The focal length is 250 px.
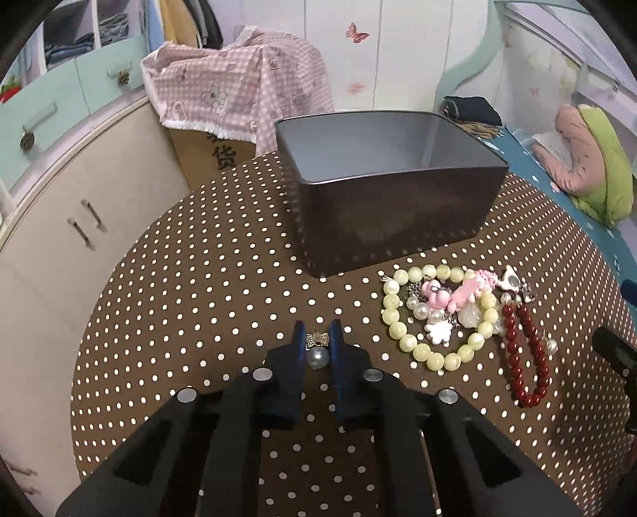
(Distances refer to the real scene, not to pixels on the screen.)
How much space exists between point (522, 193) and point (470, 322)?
0.223 m

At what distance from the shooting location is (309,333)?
131 millimetres

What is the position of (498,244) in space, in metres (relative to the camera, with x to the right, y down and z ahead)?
(0.150, -0.019, 0.167)

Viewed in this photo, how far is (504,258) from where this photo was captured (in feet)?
0.517

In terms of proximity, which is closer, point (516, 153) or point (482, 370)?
point (482, 370)

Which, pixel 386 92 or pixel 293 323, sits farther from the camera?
pixel 386 92

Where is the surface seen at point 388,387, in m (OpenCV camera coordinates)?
(0.022, 0.039, 0.070)

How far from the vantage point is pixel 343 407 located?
0.218ft

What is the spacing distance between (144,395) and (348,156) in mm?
230

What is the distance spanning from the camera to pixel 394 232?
0.452 feet

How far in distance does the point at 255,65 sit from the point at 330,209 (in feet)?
2.346

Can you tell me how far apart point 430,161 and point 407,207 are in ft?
0.405

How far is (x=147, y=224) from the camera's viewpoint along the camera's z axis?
0.720 meters

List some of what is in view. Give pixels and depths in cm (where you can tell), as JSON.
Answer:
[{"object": "open dark box", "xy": [390, 207], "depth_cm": 12.0}, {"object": "dark red bead bracelet", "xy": [526, 354]}, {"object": "pearl earring", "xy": [317, 352], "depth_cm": 11.7}, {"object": "round table", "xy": [199, 302], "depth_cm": 14.4}, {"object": "pale yellow bead bracelet", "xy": [434, 314]}]

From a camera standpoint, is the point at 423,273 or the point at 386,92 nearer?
the point at 423,273

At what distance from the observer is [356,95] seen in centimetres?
119.1

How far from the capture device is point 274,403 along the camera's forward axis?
6.7 centimetres

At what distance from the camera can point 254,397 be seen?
0.215 feet
